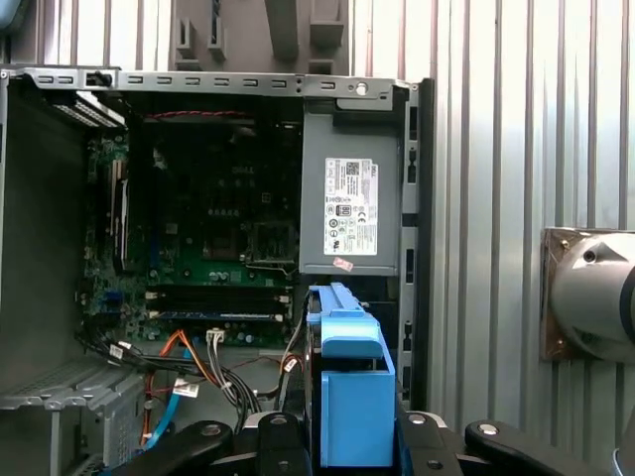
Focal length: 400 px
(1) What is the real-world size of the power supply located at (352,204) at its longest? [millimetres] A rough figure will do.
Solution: 119 mm.
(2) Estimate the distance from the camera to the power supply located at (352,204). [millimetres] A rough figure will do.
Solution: 317 mm.
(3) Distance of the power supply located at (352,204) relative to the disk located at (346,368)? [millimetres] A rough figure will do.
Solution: 216 mm.
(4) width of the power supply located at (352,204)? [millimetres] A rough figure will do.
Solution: 78 mm.
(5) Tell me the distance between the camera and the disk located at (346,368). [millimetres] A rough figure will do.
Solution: 113 mm.
